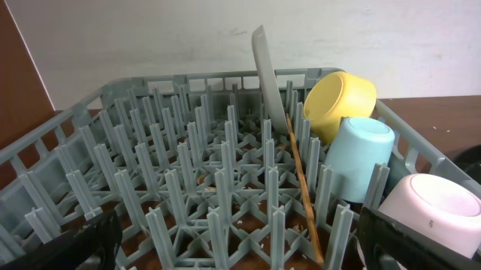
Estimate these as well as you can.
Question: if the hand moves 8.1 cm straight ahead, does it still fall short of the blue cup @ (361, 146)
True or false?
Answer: True

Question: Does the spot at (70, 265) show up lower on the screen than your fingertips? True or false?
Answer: True

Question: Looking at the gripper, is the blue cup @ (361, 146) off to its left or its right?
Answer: Right

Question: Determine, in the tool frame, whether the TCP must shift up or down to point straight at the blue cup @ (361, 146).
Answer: Down

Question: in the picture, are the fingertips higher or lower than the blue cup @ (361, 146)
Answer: Lower

